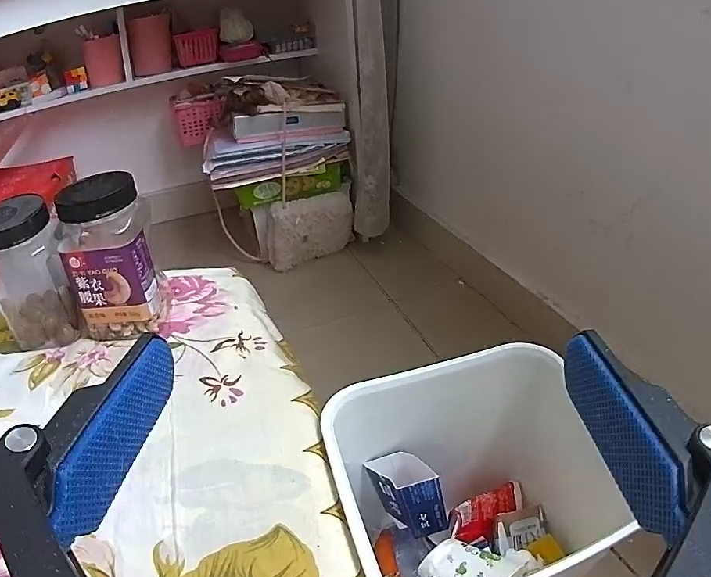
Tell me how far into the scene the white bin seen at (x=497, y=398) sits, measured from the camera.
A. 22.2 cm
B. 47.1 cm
B.
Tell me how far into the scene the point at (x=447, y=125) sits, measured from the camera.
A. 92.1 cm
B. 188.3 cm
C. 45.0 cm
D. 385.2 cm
A.
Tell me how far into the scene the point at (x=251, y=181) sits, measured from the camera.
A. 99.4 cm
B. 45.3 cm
A.
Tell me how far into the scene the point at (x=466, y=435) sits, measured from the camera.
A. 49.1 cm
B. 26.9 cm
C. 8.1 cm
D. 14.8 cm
A.
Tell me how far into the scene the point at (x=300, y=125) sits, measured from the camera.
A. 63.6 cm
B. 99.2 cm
B.
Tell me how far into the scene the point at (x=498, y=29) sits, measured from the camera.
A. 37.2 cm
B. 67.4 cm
B.
